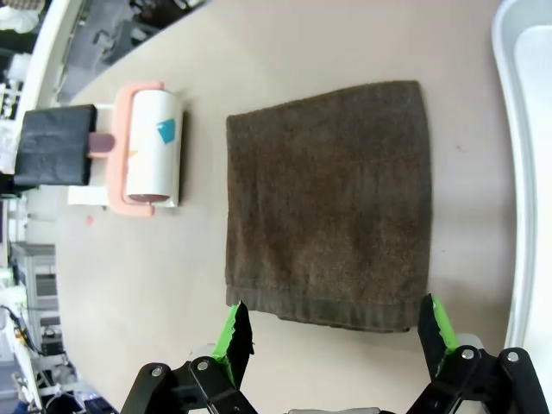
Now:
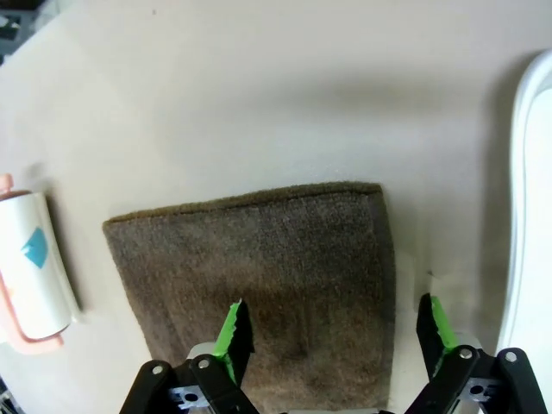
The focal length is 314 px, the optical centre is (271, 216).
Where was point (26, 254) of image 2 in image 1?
[159, 129]
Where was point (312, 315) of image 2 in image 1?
[365, 175]
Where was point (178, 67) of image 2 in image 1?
[299, 24]
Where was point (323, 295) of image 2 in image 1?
[375, 157]
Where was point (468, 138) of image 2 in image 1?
[477, 55]
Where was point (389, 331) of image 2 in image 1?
[426, 198]
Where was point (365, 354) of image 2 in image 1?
[404, 215]
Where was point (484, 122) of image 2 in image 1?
[488, 46]
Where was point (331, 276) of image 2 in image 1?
[382, 142]
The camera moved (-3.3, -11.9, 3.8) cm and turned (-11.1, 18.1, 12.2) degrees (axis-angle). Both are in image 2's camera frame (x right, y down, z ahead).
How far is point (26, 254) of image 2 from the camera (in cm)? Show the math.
Same point in image 1: (159, 129)
Lens distortion: too large to triangulate
Depth ≈ 16.5 cm
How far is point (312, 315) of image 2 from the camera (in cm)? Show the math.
Same point in image 1: (365, 175)
Lens distortion: small
With the camera's turn undone = (365, 175) rotated by (11.1, -18.1, -12.2) degrees = (248, 105)
Shift in y = 105 - 315 = -210 px
Pixels from centre = 105 - 216 = -111 px
Depth = (focal length * move down - pixels from centre * move ahead) / shift = (314 * (-11.9) - (-111) * 3.8) / (-210) = (-3736.6 - (-421.8)) / (-210) = -3314.8 / (-210) = 15.8 cm
